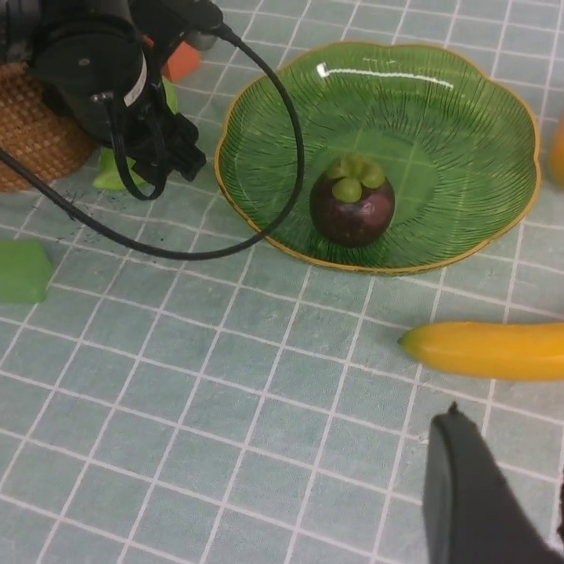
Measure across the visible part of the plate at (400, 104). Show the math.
True size: about 18.7 cm
Edge pixels: (305, 153), (539, 167)
Size in the image = sqrt((539 - 305)^2 + (167 - 153)^2) = 234 px
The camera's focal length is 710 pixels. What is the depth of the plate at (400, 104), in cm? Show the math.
Depth = focal length * true size / size in the image = 710 * 18.7 / 234 = 56.7 cm
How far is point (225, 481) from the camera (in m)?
0.458
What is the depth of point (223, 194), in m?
0.545
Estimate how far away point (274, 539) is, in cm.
43.5
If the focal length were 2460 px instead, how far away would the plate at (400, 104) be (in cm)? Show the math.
Depth = focal length * true size / size in the image = 2460 * 18.7 / 234 = 196.6 cm
